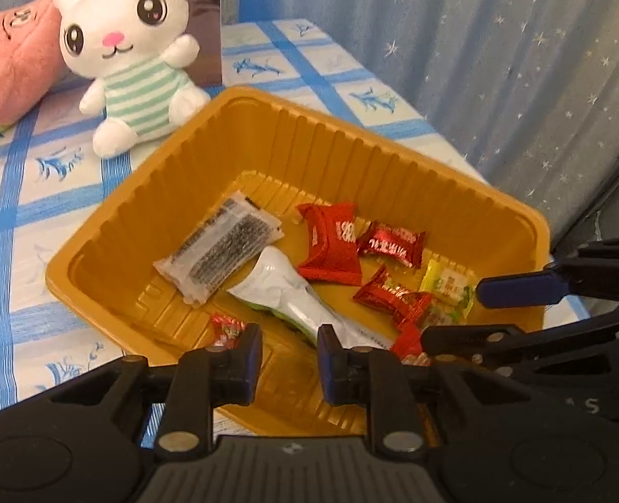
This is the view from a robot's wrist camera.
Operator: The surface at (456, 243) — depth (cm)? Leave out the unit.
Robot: 28.4
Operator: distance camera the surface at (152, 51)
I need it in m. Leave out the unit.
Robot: 0.269
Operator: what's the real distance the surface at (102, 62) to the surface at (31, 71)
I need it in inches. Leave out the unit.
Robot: 5.1
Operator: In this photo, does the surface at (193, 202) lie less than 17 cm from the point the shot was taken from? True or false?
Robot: False.
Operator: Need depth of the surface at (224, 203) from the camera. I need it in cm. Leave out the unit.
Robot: 27.1
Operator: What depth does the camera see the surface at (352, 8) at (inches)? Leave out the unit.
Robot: 21.3
